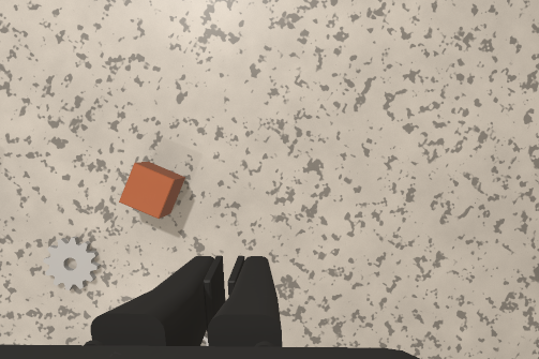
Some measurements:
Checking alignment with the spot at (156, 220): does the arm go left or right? left
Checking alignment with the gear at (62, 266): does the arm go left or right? left
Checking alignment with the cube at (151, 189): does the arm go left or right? left
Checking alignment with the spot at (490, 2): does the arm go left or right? right
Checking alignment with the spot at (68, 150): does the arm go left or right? left
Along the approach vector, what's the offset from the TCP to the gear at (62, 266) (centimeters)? 27.3 cm
